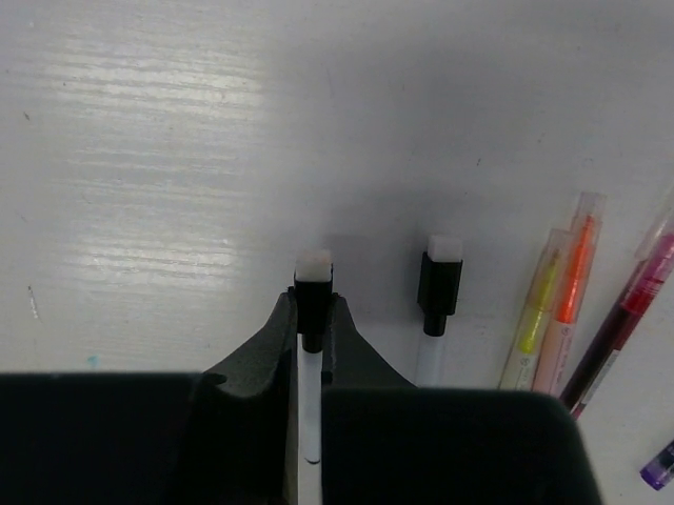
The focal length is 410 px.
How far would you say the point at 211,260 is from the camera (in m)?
0.16

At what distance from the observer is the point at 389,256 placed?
16.2cm

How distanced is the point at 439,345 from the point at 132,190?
13.5 cm

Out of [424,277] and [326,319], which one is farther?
[424,277]

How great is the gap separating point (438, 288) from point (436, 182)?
0.04m

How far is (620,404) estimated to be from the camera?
19.7cm

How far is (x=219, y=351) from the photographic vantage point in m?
0.17

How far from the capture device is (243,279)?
16.1 centimetres

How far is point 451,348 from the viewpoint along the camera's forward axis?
0.18 meters

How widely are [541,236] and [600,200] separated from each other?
0.085ft

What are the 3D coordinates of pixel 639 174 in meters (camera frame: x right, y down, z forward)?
(0.118, -0.031, 0.157)

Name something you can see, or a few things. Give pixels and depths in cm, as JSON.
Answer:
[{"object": "yellow pen", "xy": [537, 317], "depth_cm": 17.3}, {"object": "white-black pen", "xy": [313, 276], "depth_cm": 13.1}, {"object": "table", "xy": [159, 126], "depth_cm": 14.0}]

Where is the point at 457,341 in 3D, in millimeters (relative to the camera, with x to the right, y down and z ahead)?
(53, 37, 178)

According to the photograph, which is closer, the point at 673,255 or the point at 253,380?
the point at 253,380

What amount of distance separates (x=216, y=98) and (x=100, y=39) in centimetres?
3.9

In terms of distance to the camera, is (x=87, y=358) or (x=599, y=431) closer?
(x=87, y=358)

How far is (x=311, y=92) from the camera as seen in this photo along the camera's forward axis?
0.457 ft

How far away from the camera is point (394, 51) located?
137mm
